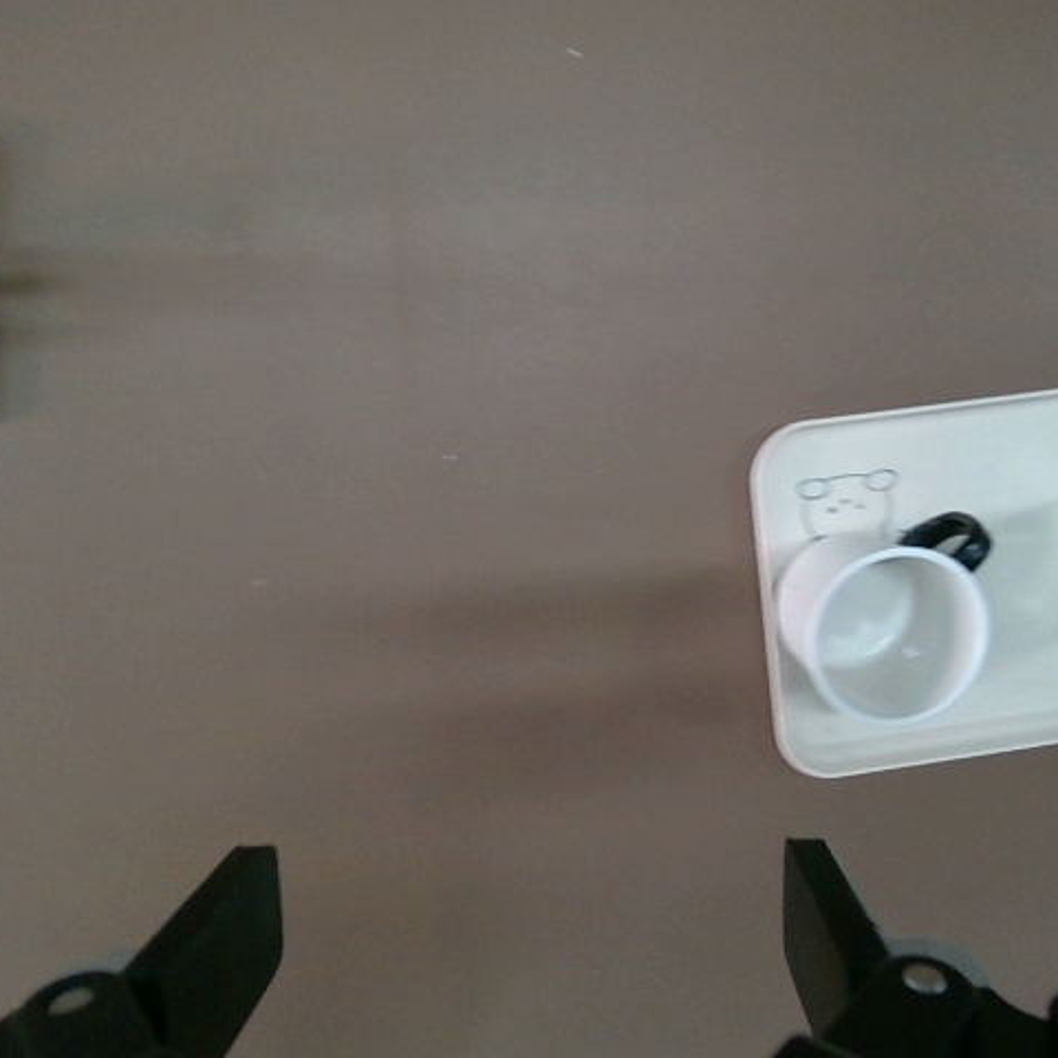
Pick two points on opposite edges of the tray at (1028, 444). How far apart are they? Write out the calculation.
Physical span ~ 22.1 cm
Edges: (990, 399), (1035, 746)
Apparent span = sqrt((1035 - 990)**2 + (746 - 399)**2) = 350 px
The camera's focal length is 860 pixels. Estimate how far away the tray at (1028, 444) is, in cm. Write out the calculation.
Distance = focal length * physical span / apparent span = 860 * 22.1 / 350 = 54.3 cm
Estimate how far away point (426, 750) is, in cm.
51.7
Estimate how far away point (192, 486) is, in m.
0.487
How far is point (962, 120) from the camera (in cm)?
48.6
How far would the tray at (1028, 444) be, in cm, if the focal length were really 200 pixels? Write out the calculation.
Distance = focal length * physical span / apparent span = 200 * 22.1 / 350 = 12.6 cm
